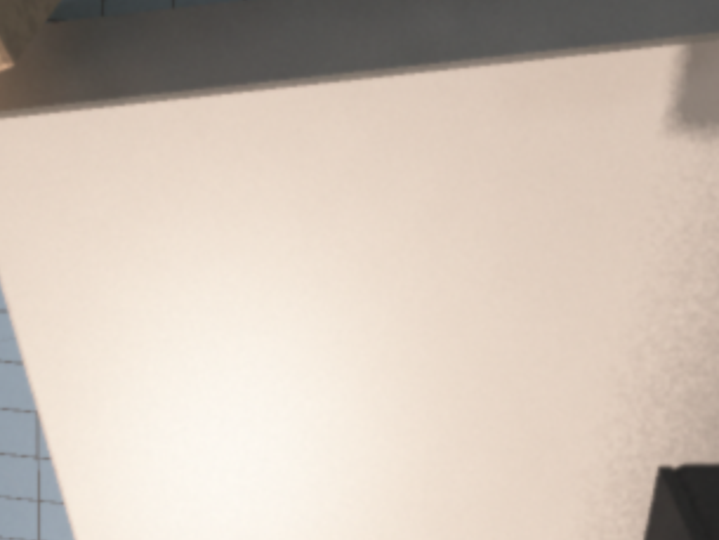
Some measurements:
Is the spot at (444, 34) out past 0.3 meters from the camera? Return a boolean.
false
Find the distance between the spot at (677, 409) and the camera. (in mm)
182 millimeters
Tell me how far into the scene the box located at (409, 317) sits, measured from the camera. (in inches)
6.8 inches
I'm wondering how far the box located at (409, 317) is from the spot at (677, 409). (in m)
0.045 meters
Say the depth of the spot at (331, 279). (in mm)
170 millimeters
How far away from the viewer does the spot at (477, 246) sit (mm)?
167 millimeters
